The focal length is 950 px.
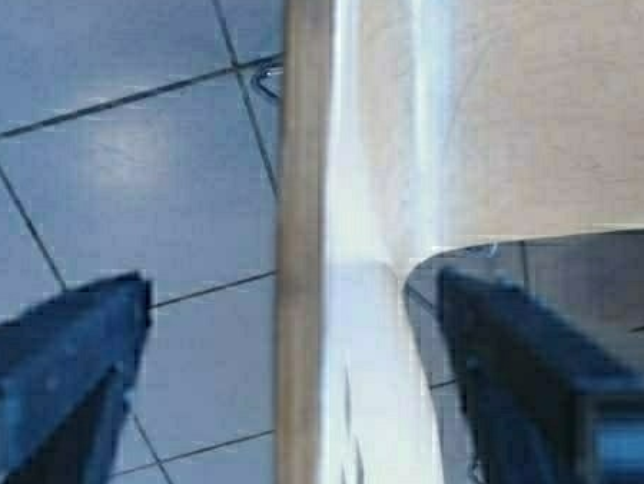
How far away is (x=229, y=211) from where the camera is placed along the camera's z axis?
3.442 feet

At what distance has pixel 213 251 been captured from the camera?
1.07 m

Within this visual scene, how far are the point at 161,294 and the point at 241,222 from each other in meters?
0.13

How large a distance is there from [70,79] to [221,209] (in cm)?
21.2

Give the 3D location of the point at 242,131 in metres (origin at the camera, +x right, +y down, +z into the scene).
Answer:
(-0.085, -0.118, 1.012)

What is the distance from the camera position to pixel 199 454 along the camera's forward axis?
47.89 inches

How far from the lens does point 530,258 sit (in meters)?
1.13

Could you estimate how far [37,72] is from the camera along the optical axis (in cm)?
95.0

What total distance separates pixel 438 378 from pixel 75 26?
64.1cm

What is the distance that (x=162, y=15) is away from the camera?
3.076 feet

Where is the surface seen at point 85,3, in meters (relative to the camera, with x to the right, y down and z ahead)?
(-0.229, -0.231, 0.921)

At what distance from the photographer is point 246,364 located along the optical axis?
1.14 m

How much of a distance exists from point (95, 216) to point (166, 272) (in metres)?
0.10

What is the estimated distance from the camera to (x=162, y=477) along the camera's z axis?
1.23m

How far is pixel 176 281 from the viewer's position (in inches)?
42.70

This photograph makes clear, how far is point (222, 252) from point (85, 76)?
24.5cm

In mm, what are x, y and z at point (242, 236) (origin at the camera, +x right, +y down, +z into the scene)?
(-89, -6, 1059)

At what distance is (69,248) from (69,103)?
176 millimetres
